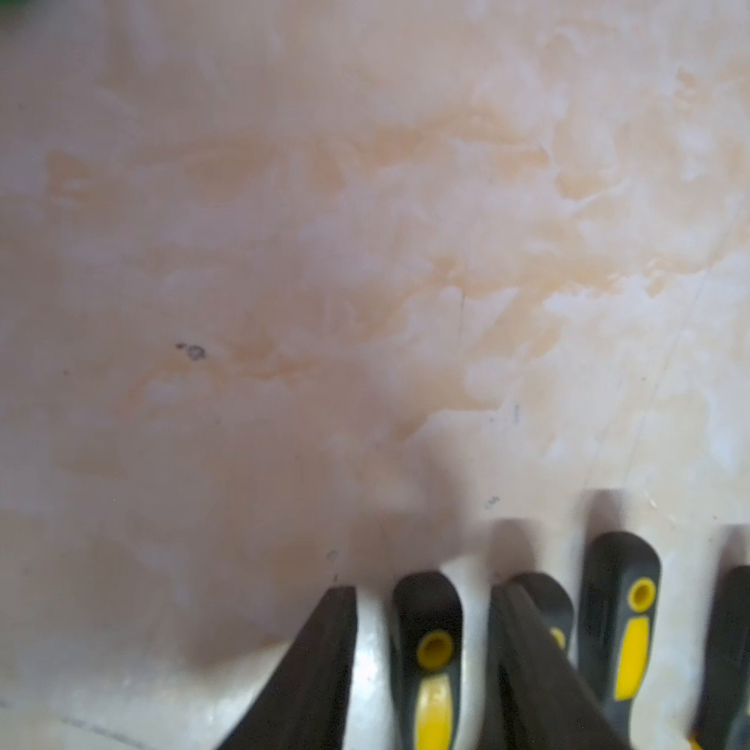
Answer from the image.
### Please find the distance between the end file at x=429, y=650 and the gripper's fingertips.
0.3 in

